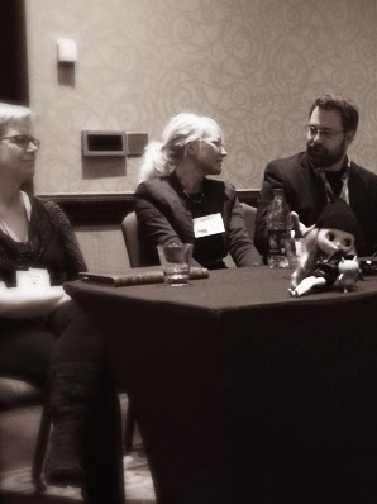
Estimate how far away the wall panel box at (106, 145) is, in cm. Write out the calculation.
Endpoints: (81, 143), (126, 143)
Real size ≈ 18.4 cm
Size in pixels = 126 - 81 = 45 px
Focal length ≈ 910 px
Distance from the camera = focal length * real size / size in pixels = 910 * 18.4 / 45 = 372.1 cm
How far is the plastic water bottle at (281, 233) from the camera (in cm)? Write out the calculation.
Endpoints: (281, 189), (280, 268)
Real size ≈ 24.1 cm
Size in pixels = sqrt((281 - 280)^2 + (268 - 189)^2) = 79 px
Distance from the camera = focal length * real size / size in pixels = 910 * 24.1 / 79 = 277.6 cm
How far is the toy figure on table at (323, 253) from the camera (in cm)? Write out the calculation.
Endpoints: (328, 202), (328, 288)
Real size ≈ 20.0 cm
Size in pixels = 288 - 202 = 86 px
Distance from the camera = focal length * real size / size in pixels = 910 * 20.0 / 86 = 211.6 cm
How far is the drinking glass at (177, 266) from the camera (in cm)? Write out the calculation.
Endpoints: (175, 242), (175, 286)
Real size ≈ 10.6 cm
Size in pixels = 286 - 242 = 44 px
Distance from the camera = focal length * real size / size in pixels = 910 * 10.6 / 44 = 219.2 cm
